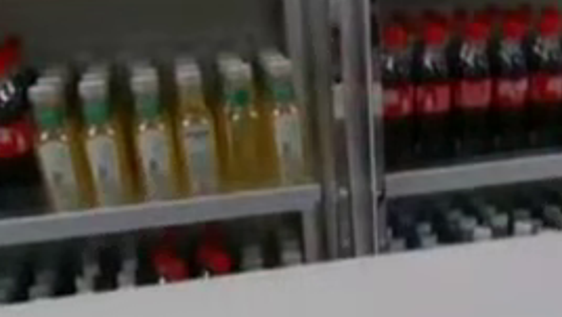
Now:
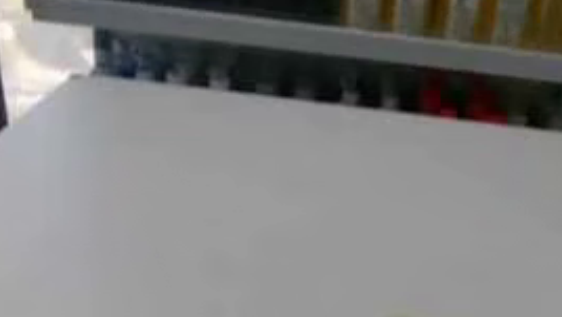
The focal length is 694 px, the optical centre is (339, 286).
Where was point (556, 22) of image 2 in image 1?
[246, 164]
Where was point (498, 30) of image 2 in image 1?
[194, 183]
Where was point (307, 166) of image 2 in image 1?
out of view
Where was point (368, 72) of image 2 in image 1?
[107, 241]
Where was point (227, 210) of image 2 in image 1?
out of view
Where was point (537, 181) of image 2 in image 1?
out of view
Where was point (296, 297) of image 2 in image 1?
out of view
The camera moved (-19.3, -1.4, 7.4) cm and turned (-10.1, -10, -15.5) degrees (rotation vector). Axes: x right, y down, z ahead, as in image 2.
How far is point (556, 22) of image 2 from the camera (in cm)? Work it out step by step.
In image 1: (246, 164)
Lens distortion: small
With the camera's turn undone = (246, 164) rotated by (10.1, 10, 15.5) degrees = (420, 29)
Shift in x = 420 - 556 = -136 px
Pixels from centre = 420 - 339 = 81 px
Depth = (focal length * move right - pixels from centre * move ahead) / shift = (694 * (-19.3) - 81 * 7.4) / (-136) = (-13394.2 - 599.4) / (-136) = -13993.6 / (-136) = 102.9 cm
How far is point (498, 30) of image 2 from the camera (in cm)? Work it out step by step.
In image 1: (194, 183)
Lens distortion: small
With the camera's turn undone = (194, 183) rotated by (10.1, 10, 15.5) degrees = (363, 37)
Shift in x = 363 - 498 = -135 px
Pixels from centre = 363 - 339 = 24 px
Depth = (focal length * move right - pixels from centre * move ahead) / shift = (694 * (-19.3) - 24 * 7.4) / (-135) = (-13394.2 - 177.6) / (-135) = -13571.8 / (-135) = 100.5 cm
